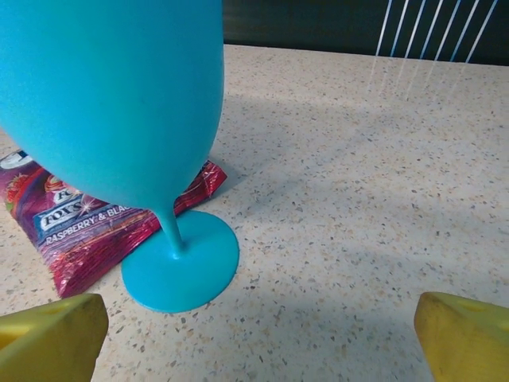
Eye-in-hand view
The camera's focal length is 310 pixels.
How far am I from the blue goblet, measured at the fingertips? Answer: 7.4 cm.
